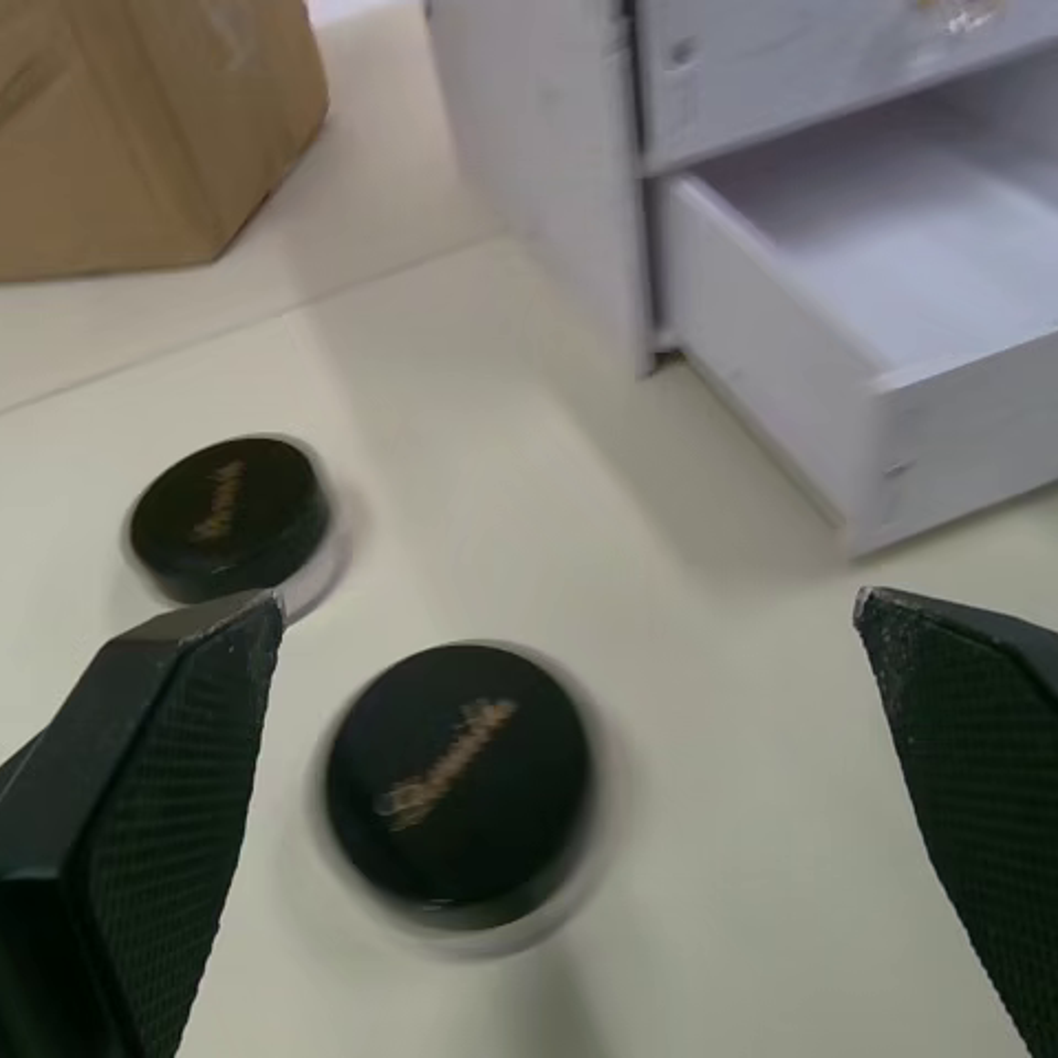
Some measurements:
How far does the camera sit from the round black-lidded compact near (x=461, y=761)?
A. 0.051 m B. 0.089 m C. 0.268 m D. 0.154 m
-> D. 0.154 m
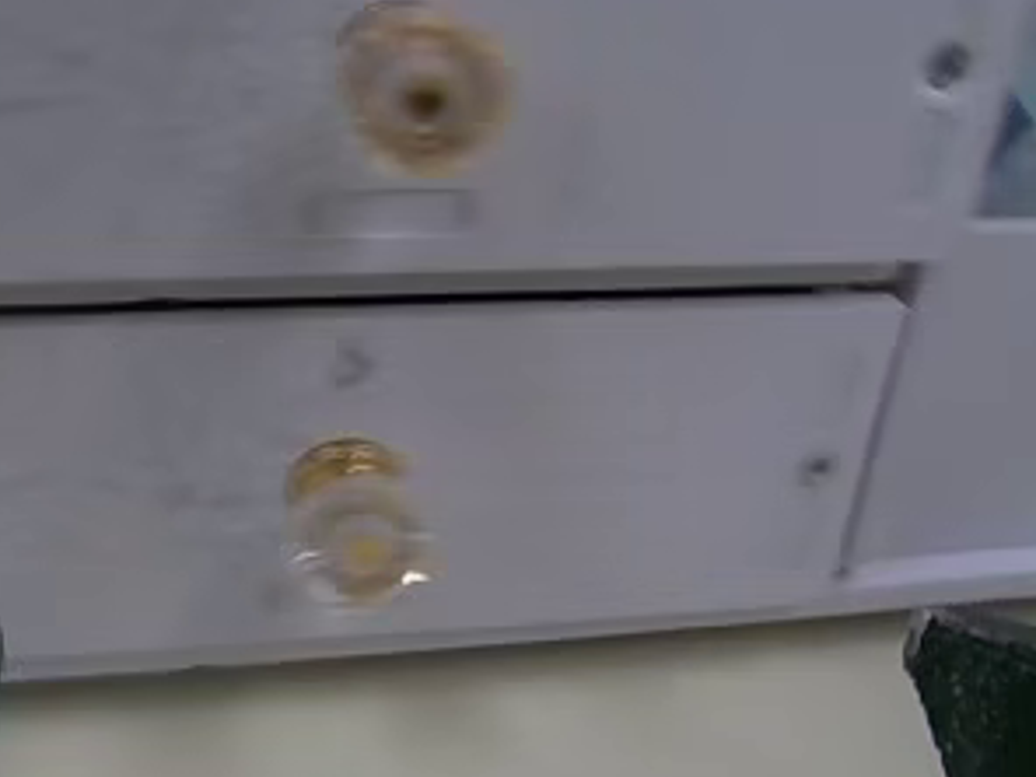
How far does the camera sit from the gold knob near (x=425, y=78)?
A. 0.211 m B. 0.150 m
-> B. 0.150 m
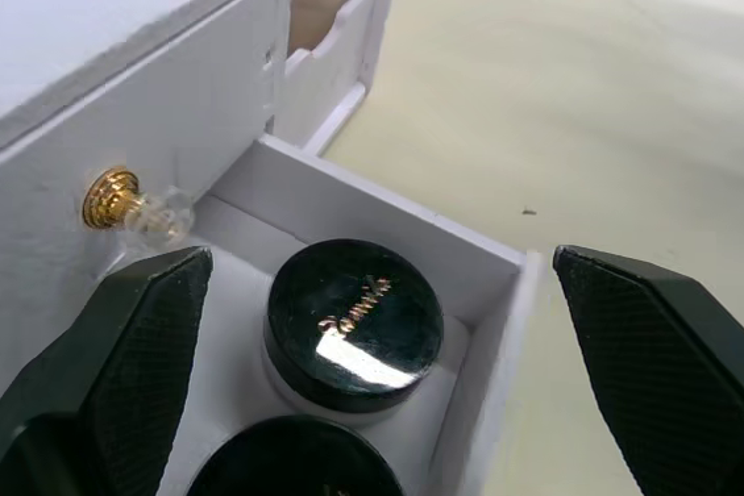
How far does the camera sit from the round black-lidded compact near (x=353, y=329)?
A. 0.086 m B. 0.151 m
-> B. 0.151 m
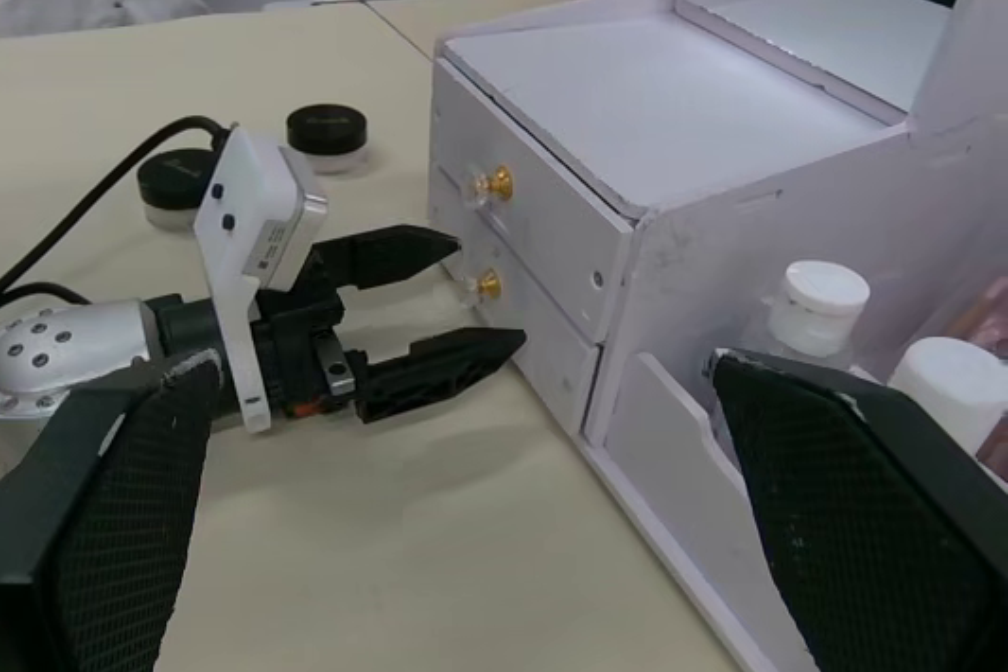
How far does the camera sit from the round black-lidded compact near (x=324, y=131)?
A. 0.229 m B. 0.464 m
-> B. 0.464 m
